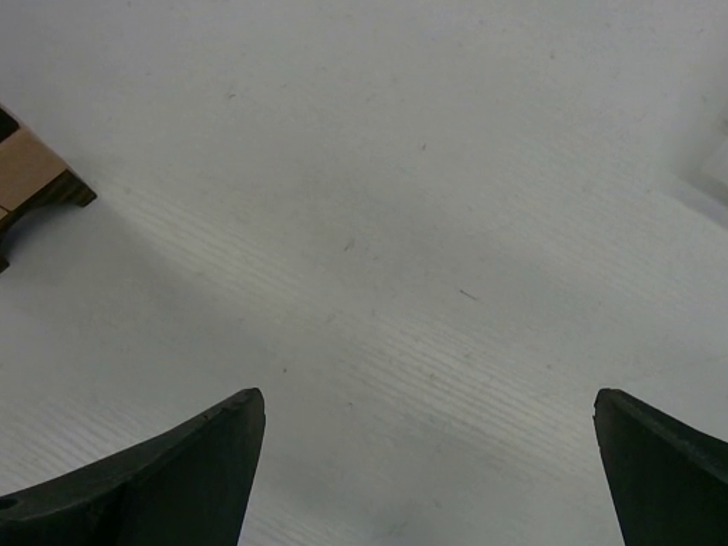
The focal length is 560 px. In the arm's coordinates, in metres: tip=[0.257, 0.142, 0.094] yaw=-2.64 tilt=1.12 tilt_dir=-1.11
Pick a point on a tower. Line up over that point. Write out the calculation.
Tower: at (16, 186)
Going straight down, the gripper lands at: (416, 416)
Gap right in the image ≈ -0.167 m
Gap up in the image ≈ 0.089 m
Image right, in the arm's axes = (cos(yaw), sin(yaw)) = (cos(-2.64), sin(-2.64)) = (-0.877, -0.481)
Image up, in the arm's axes = (-sin(yaw), cos(yaw)) = (0.481, -0.877)
Move = gap right · image right + gap up · image up = -0.167 · (-0.877, -0.481) + 0.089 · (0.481, -0.877) = (0.189, 0.002) m
Target = tip + move = (0.257, 0.142) + (0.189, 0.002) = (0.446, 0.144) m
Length of the move = √(0.189² + 0.002²) = 0.189 m
Lined up before the move (within 0.02 m)? 0.189 ≥ 0.02, so no
